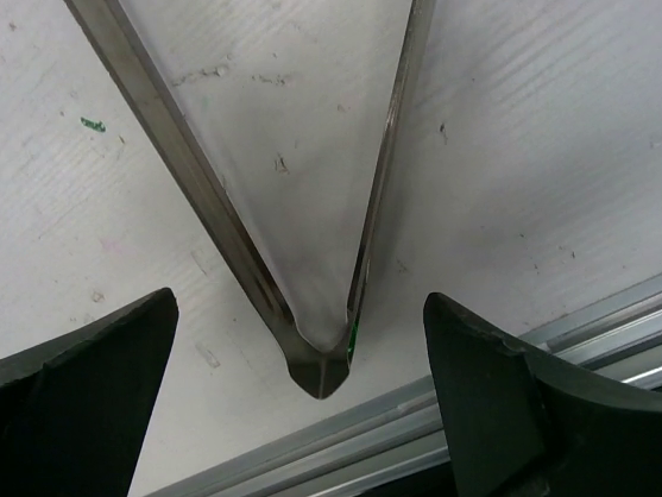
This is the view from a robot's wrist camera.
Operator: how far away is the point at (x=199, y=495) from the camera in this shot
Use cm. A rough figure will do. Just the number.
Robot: 25
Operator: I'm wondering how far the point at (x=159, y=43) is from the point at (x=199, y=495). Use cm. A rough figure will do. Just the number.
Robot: 23
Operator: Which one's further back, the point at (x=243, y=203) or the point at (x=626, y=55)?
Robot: point at (x=243, y=203)
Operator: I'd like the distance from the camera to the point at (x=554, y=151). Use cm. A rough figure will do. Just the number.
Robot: 14
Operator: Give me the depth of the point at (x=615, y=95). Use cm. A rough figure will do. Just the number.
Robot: 13
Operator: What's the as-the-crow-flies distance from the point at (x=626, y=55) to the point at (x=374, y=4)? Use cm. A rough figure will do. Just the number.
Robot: 7
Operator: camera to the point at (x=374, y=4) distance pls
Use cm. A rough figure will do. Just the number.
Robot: 13
